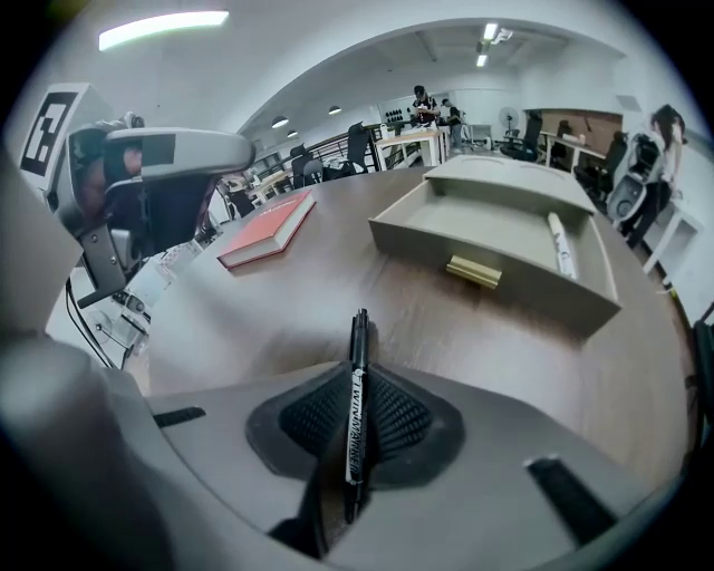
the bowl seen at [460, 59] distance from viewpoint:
Can't see any bowl.
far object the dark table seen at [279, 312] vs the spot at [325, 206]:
The spot at [325, 206].
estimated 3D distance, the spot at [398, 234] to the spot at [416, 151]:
5251 millimeters.
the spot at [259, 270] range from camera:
263 millimeters.
